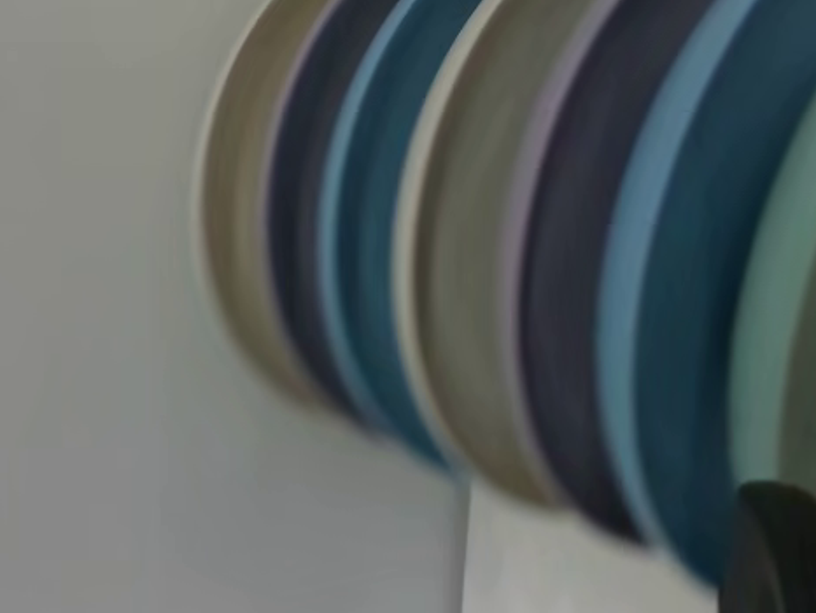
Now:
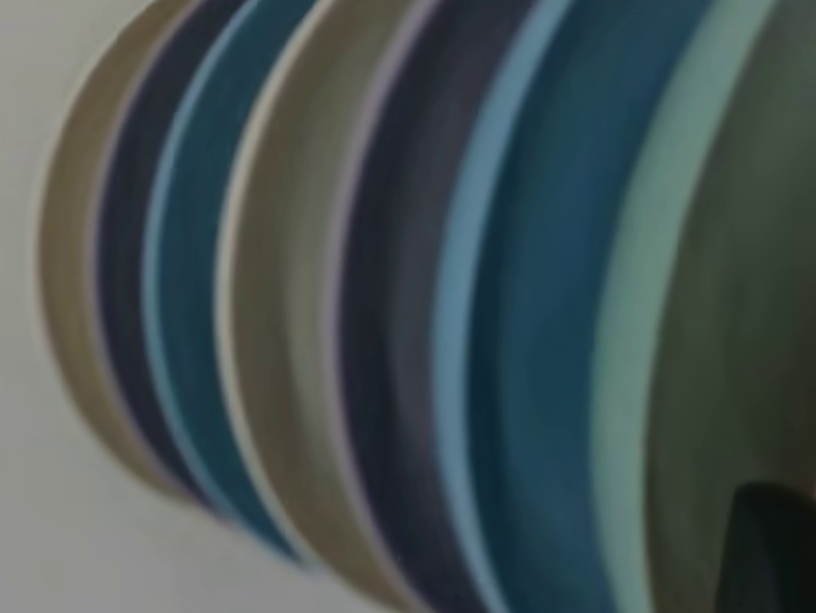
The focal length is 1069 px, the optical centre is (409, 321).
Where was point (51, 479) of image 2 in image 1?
[143, 357]
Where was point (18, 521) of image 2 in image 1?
[109, 390]
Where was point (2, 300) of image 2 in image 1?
[129, 188]
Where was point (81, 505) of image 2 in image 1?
[164, 386]
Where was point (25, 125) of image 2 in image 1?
[174, 36]
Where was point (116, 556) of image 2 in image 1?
[186, 438]
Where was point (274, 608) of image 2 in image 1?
[311, 512]
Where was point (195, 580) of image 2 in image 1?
[248, 474]
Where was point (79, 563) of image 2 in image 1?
[154, 438]
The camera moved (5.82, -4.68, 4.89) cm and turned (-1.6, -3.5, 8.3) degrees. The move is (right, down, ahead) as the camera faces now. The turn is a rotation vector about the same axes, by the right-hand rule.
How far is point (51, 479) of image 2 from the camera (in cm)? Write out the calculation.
Match in image 1: (143, 357)
Lens distortion: small
Corrected for the turn = (143, 357) rotated by (1.6, 3.5, -8.3) degrees = (217, 360)
Shift in x = 217 - 51 = 166 px
Pixels from centre = 217 - 409 = -192 px
Depth = (focal length * move right - pixels from centre * move ahead) / shift = (1069 * 5.82 - (-192) * 4.89) / 166 = (6221.58 - (-938.88)) / 166 = 7160.46 / 166 = 43.1 cm
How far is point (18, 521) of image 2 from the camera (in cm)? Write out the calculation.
Match in image 1: (109, 390)
Lens distortion: small
Corrected for the turn = (109, 390) rotated by (1.6, 3.5, -8.3) degrees = (189, 397)
Shift in x = 189 - 18 = 171 px
Pixels from centre = 189 - 409 = -220 px
Depth = (focal length * move right - pixels from centre * move ahead) / shift = (1069 * 5.82 - (-220) * 4.89) / 171 = (6221.58 - (-1075.8)) / 171 = 7297.38 / 171 = 42.7 cm
